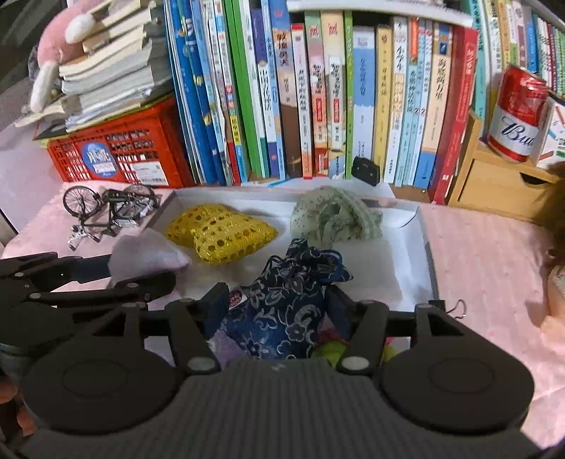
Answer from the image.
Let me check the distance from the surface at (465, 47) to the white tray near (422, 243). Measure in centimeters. 21.7
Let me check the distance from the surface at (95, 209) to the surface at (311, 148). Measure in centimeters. 34.8
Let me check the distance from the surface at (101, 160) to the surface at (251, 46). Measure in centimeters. 32.8
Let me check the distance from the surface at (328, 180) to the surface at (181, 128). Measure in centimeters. 22.1
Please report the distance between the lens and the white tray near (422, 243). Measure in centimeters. 23.5
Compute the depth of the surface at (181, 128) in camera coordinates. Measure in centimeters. 32.9
